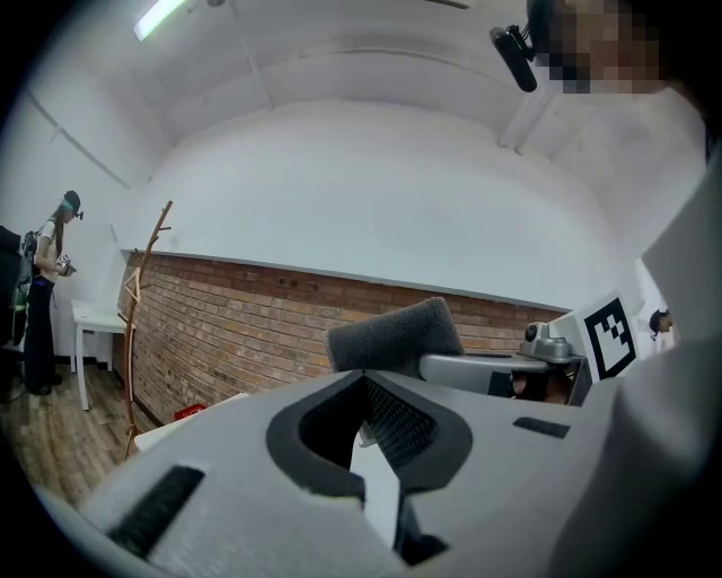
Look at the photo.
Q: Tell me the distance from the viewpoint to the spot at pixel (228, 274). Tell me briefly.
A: Somewhere near 89.0 centimetres.
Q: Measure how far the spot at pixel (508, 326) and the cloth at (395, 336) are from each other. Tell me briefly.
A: Around 102.3 centimetres, point to point.
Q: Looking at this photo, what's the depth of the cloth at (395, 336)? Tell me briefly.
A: 14.3 centimetres, roughly.
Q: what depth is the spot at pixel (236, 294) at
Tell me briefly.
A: 86.0 centimetres or so.
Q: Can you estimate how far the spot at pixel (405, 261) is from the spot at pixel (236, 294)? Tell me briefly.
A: Estimated: 94.0 centimetres.
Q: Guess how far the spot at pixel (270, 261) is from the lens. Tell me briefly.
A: Somewhere near 73.8 centimetres.
